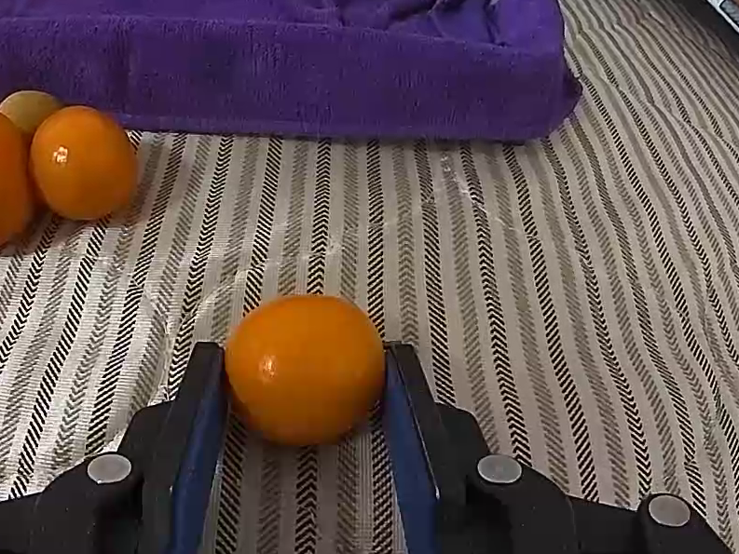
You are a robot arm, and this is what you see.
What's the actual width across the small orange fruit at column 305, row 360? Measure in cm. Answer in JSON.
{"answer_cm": 3.0}
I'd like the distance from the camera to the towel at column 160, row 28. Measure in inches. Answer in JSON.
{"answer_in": 6.6}
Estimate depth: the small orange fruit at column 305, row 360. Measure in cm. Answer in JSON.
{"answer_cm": 10.4}
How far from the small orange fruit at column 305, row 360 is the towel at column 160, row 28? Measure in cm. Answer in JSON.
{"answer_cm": 11.5}
